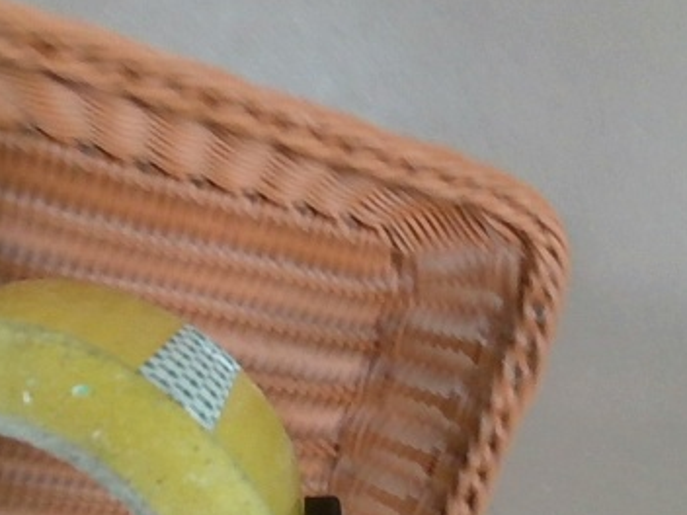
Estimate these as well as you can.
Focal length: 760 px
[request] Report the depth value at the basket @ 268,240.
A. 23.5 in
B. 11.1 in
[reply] B
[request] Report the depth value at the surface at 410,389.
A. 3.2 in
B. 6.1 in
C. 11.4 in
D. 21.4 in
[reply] C
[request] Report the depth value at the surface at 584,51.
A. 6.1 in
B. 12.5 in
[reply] B
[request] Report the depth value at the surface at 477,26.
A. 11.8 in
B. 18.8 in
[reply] A
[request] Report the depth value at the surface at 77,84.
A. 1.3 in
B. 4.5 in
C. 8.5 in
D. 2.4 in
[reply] C
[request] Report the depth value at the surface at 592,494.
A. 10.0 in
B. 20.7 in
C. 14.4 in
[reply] C
